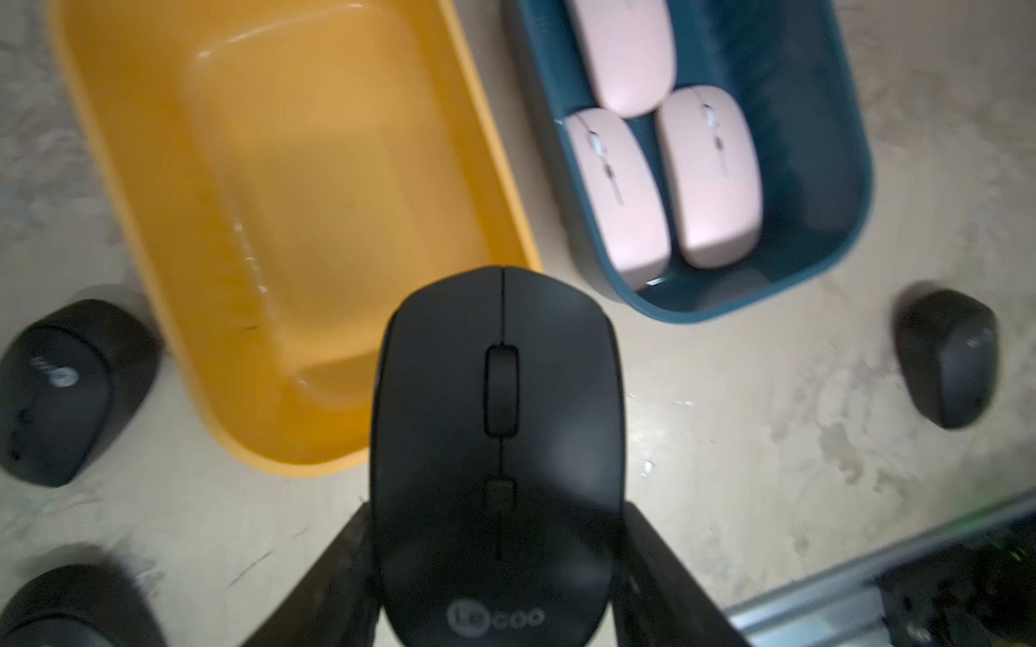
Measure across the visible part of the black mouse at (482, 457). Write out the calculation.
True size ≈ 5.2 cm
Opposite edges: (371, 457), (624, 457)
Size in pixels = 624 − 371 = 253 px
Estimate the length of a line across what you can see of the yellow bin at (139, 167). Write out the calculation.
True size ≈ 15.8 cm
Opposite edges: (135, 256), (496, 131)
Size in pixels = √((496 − 135)² + (256 − 131)²) = 382 px
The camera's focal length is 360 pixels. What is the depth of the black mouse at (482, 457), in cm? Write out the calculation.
Distance = focal length × true size / size in pixels = 360 × 5.2 / 253 = 7.4 cm
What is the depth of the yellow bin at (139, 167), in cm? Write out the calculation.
Distance = focal length × true size / size in pixels = 360 × 15.8 / 382 = 14.9 cm
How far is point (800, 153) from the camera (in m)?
0.22
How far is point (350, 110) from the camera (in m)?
0.21
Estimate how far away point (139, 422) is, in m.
0.21
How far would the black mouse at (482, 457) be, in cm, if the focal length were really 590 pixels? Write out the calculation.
Distance = focal length × true size / size in pixels = 590 × 5.2 / 253 = 12.1 cm
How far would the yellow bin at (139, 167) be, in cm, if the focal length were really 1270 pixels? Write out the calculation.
Distance = focal length × true size / size in pixels = 1270 × 15.8 / 382 = 52.5 cm
